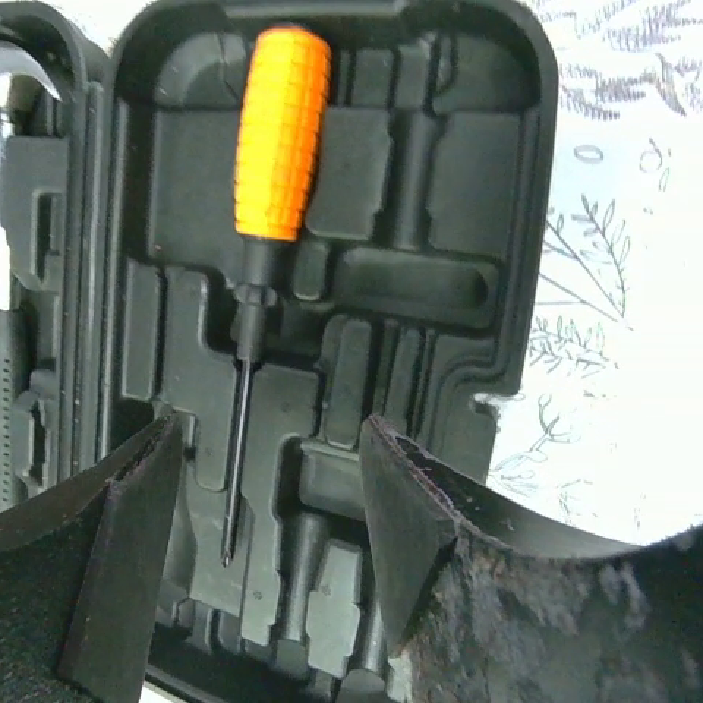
**Question:** Please find the distance between the black case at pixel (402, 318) and the gripper's fingertips. Use metres. Digits only.
**Answer:** 0.063

**Question:** Is the gripper pointing at the orange screwdriver at pixel (290, 66) tightly enough, meaning within 0.036 m? (yes/no)
**Answer:** No.

**Question:** does the hammer fall within 0.074 m of gripper tips
(yes/no)
**Answer:** No.

**Question:** How far in front of the tool tip does the orange screwdriver at pixel (290, 66) sit along the gripper's axis, ignoring sideways offset? Use metres. Digits only.
**Answer:** 0.095

